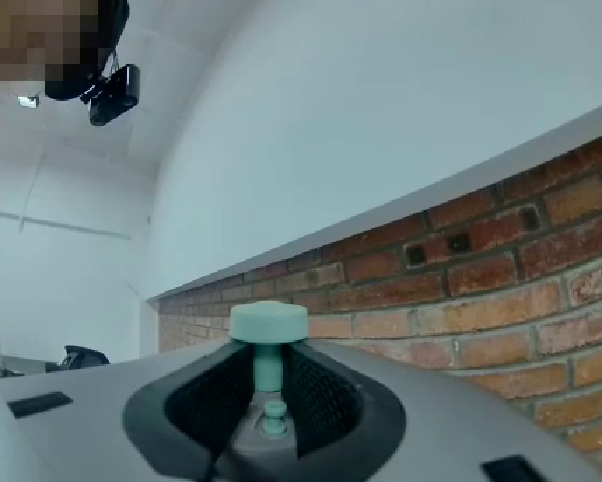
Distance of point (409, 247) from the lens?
0.371 m.

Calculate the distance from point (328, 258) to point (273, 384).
0.406 m.

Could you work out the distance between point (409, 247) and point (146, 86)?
2.278 m.

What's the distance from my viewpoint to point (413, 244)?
0.367 m.

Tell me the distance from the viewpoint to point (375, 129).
0.286 m.

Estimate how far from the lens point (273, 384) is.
0.098 m.

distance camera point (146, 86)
1.310 m.

